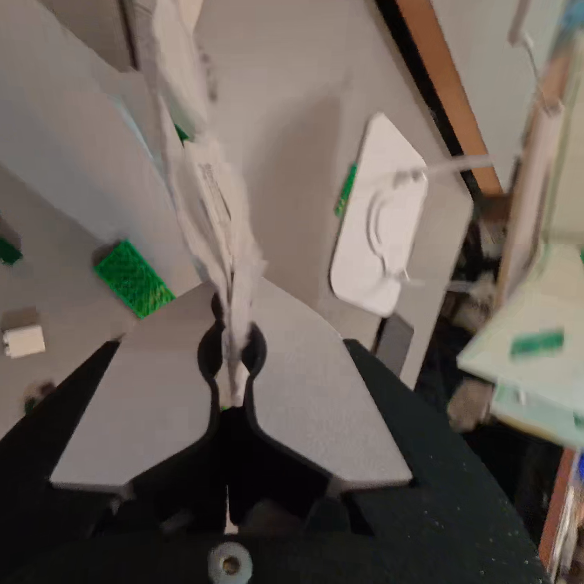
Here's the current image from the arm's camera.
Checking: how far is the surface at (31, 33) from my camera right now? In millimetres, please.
~204 mm
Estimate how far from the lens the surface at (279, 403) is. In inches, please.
~3.1 in
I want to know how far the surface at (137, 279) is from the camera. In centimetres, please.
~26.6 cm
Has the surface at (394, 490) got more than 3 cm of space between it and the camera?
yep
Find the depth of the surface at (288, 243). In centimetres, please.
~39.2 cm
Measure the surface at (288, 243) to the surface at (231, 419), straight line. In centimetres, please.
~21.1 cm
